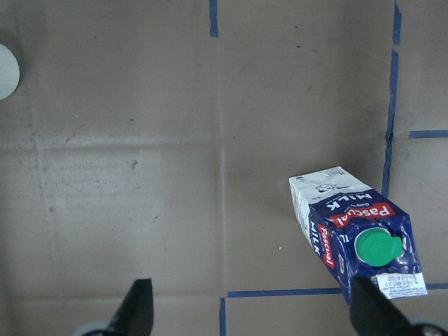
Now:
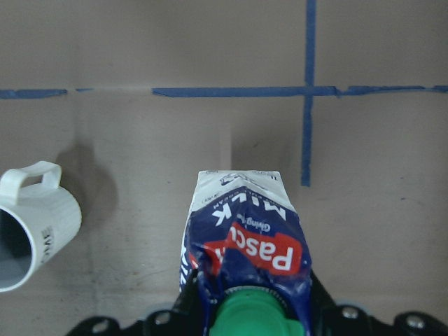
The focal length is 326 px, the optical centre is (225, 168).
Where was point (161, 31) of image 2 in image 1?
out of view
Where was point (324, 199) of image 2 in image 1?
[232, 48]
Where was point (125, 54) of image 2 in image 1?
out of view
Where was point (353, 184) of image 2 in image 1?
[255, 34]
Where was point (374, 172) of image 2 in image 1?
[273, 22]
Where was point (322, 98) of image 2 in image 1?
out of view
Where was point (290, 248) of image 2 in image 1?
moved
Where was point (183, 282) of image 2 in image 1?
on the gripper
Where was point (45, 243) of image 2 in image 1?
out of view
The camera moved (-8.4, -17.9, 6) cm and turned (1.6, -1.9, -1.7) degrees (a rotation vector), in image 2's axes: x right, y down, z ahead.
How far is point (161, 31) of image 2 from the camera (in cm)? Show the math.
In image 1: out of view, so can't triangulate
Depth by eye ≈ 34.0 cm
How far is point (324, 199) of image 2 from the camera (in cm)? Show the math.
In image 1: (232, 48)
Lens distortion: small
Without the rotation = (232, 48) rotated by (-1.6, 1.9, 1.7) degrees = (246, 58)
Disparity in y = 58 - 199 = -141 px
Pixels from centre = 58 - 168 = -110 px
Depth = (focal length · move down - pixels from centre · move ahead) / disparity = (326 · (-17.9) - (-110) · 6) / (-141) = (-5835.4 - (-660)) / (-141) = -5175.4 / (-141) = 36.7 cm
